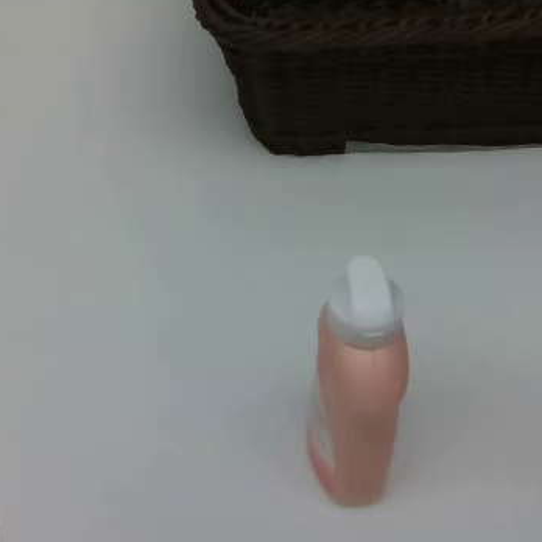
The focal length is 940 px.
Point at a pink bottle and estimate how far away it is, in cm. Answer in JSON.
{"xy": [360, 382], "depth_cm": 34.0}
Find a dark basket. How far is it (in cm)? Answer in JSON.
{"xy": [368, 24], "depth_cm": 45.1}
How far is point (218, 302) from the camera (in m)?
0.47
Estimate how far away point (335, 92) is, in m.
0.49
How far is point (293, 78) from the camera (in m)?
0.47
